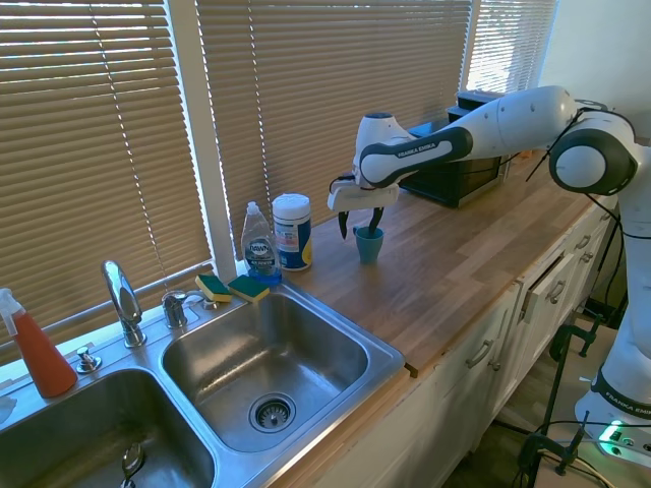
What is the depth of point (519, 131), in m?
0.736
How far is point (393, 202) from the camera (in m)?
1.137
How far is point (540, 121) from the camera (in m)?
0.711
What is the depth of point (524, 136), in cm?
73.8
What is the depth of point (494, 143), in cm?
77.5
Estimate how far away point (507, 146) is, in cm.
76.8
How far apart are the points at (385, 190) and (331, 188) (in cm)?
15.5
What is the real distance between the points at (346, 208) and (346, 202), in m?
0.019
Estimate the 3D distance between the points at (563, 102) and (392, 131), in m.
0.361
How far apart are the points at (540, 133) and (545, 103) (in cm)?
5.1
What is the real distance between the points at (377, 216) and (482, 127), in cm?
43.3
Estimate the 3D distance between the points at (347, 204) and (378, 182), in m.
0.190
